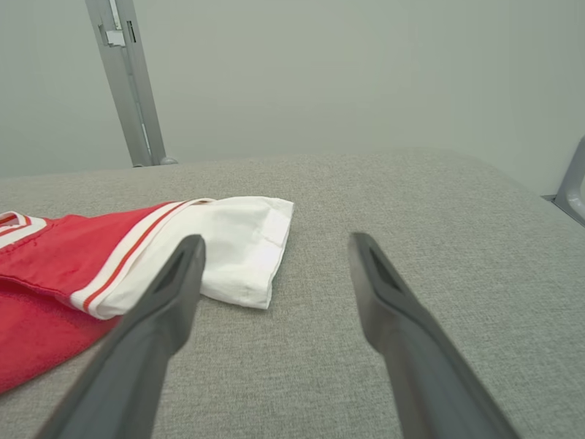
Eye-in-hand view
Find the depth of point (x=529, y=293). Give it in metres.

Approx. 0.257 m

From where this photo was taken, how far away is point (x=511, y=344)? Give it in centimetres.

Approx. 22.0 cm

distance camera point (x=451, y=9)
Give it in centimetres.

Approx. 66.9 cm

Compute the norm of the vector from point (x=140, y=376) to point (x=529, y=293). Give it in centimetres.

Approx. 27.2 cm

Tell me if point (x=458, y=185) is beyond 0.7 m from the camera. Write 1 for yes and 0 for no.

0

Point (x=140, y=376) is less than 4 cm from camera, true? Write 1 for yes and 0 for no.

0

